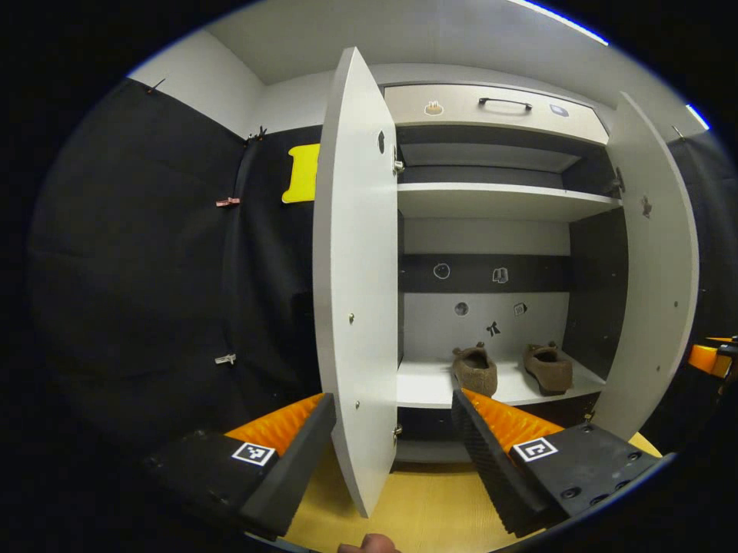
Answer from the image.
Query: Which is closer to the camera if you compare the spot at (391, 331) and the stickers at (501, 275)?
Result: spot at (391, 331)
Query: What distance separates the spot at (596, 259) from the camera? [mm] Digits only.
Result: 405
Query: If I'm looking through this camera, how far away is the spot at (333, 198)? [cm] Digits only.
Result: 16.1
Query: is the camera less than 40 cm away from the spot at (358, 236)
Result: yes
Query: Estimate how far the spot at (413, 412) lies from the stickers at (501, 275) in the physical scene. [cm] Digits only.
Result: 51.6
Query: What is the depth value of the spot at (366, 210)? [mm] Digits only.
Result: 234
